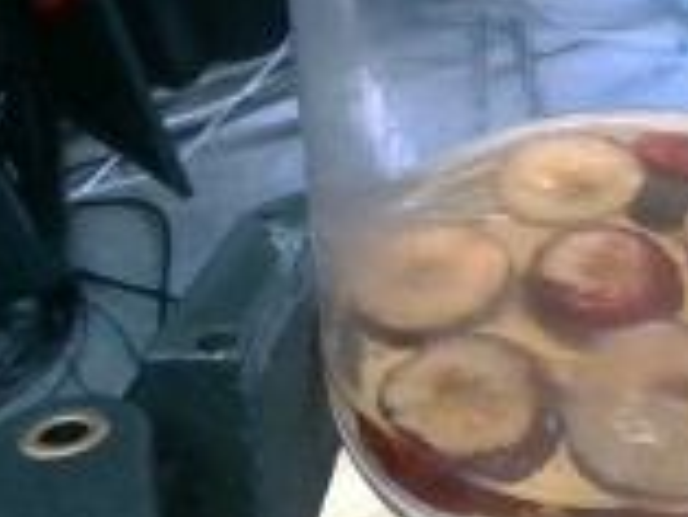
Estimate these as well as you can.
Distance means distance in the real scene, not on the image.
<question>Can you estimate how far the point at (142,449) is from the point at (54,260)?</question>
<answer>151 cm</answer>
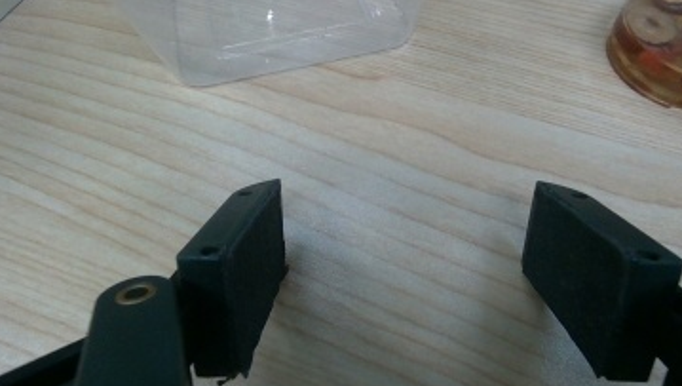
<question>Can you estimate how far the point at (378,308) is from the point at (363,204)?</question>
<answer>3 cm</answer>
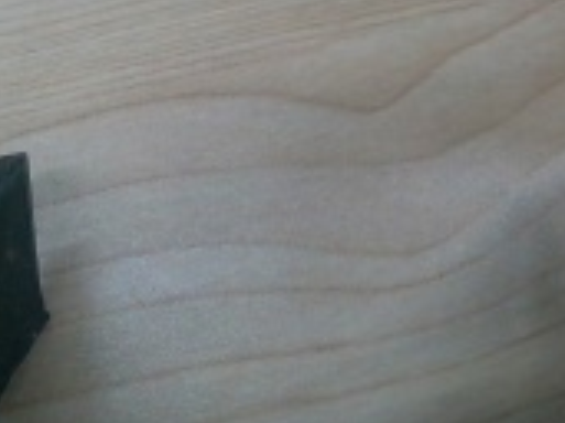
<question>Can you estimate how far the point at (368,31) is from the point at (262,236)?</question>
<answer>4 cm</answer>
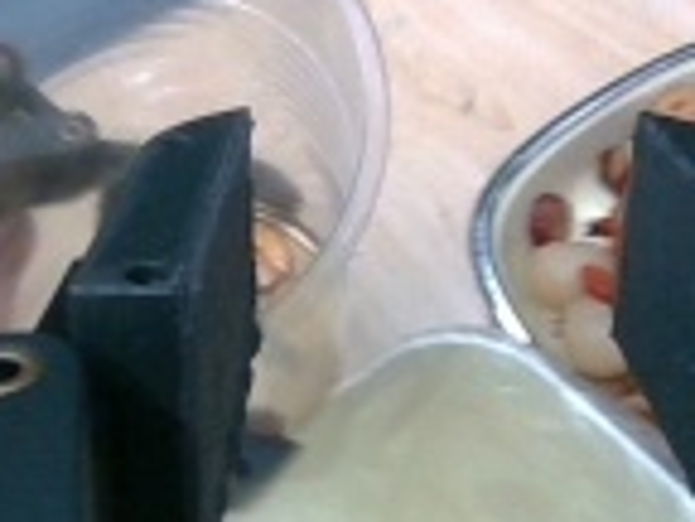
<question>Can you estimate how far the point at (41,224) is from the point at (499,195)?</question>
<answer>12 cm</answer>
